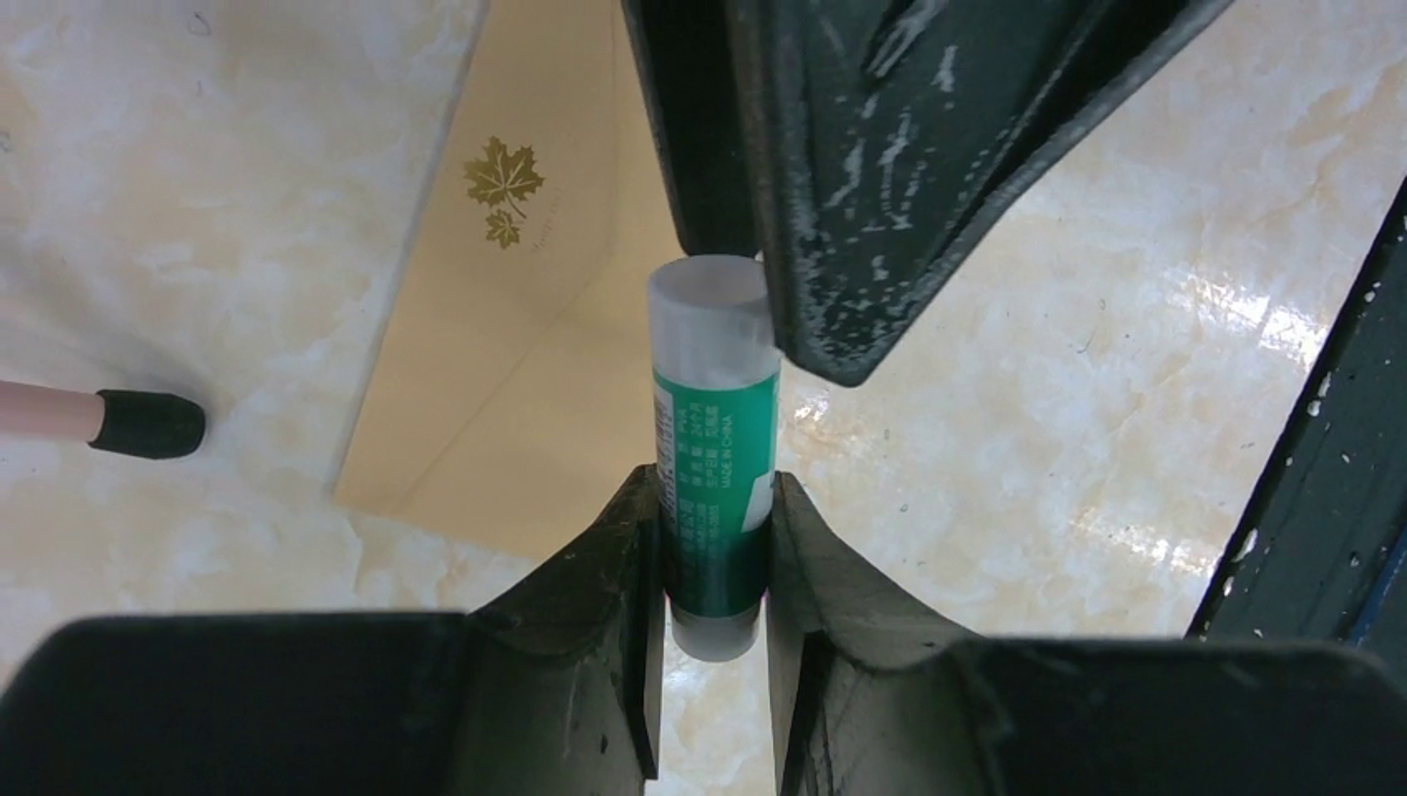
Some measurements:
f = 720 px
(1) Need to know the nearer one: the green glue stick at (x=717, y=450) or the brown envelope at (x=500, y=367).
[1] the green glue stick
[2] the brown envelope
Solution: 1
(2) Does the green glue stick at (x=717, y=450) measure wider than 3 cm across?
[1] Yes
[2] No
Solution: 2
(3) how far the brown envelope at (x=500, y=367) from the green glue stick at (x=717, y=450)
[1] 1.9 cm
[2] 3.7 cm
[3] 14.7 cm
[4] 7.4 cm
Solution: 3
